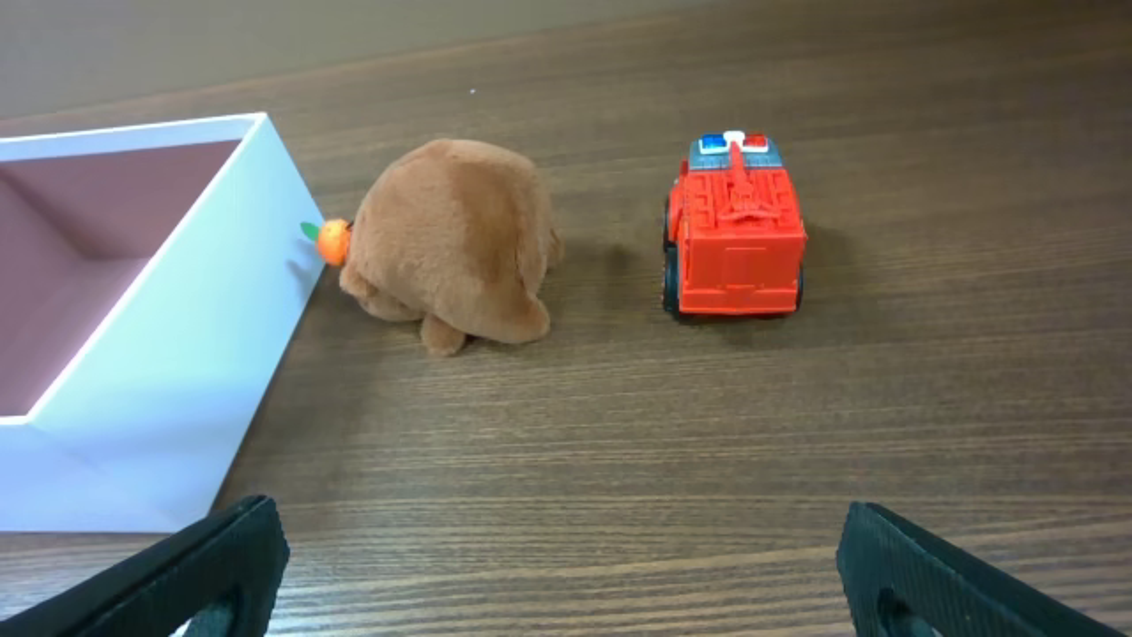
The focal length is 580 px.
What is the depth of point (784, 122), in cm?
39.5
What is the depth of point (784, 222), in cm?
23.2
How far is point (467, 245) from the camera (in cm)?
25.4
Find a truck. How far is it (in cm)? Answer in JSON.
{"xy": [733, 213], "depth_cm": 23.8}
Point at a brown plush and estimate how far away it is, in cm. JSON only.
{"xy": [453, 253], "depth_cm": 25.5}
